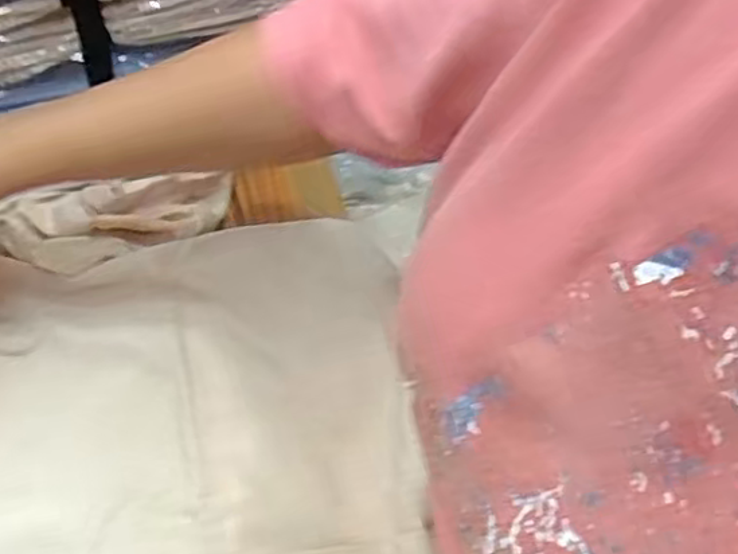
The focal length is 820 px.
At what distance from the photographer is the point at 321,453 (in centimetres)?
52.7

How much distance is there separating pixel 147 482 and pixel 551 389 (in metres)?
0.326

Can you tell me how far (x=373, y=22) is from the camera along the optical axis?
0.360 meters

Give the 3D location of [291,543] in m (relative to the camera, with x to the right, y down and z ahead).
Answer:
(-0.050, 0.158, 0.497)

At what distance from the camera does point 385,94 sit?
1.175 feet

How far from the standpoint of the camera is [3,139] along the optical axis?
0.390 m

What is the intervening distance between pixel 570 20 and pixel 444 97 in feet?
0.291

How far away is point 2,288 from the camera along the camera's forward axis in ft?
1.715

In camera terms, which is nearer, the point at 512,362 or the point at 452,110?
the point at 512,362

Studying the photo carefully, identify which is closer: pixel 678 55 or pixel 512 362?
pixel 678 55

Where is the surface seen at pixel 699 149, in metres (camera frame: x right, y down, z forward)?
(0.079, -0.032, 0.219)

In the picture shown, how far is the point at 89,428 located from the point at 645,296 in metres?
0.390

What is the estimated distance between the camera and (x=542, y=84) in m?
0.268

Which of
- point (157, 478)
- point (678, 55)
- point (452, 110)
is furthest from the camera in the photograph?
point (157, 478)

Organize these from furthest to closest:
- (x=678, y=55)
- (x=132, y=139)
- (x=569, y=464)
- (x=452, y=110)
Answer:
(x=132, y=139) → (x=452, y=110) → (x=569, y=464) → (x=678, y=55)

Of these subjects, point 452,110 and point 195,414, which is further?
point 195,414

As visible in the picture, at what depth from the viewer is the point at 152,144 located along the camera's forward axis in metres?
0.411

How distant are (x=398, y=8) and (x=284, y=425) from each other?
289mm

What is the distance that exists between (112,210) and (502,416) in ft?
1.189

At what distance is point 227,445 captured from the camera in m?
0.526

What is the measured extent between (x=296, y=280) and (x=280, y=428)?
105 mm

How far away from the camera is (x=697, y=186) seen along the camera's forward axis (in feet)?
0.722

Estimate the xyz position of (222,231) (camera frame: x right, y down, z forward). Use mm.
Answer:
(-108, -33, 577)
